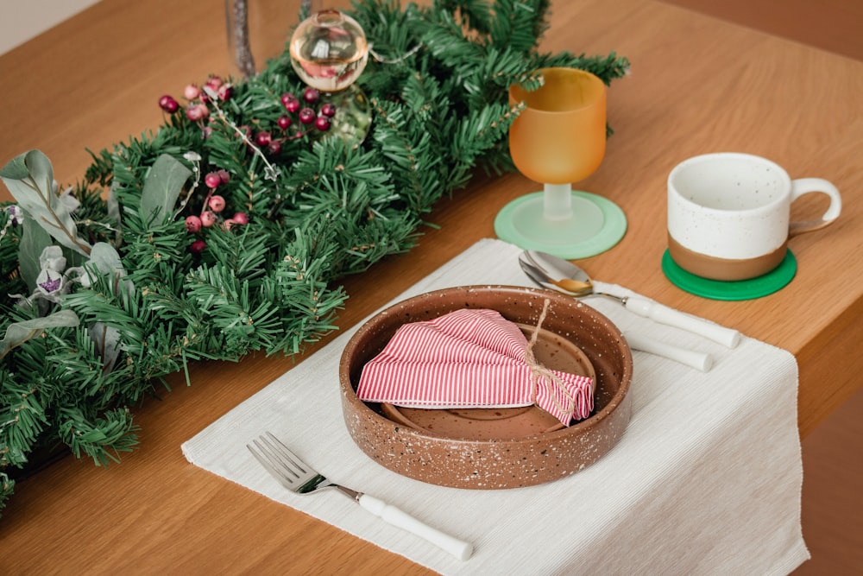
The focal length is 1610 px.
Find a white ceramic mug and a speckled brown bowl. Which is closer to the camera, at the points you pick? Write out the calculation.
White ceramic mug: pixel (737, 214), depth: about 128.2 cm
Speckled brown bowl: pixel (492, 452), depth: about 111.6 cm
Depths: 111.6 < 128.2
Closer to the camera: speckled brown bowl
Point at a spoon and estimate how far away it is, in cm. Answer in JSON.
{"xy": [638, 306], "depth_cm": 129.5}
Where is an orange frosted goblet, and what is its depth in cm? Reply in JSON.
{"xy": [560, 163], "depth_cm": 137.2}
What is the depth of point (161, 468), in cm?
119.8
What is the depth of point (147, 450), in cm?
121.3
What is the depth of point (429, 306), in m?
1.252
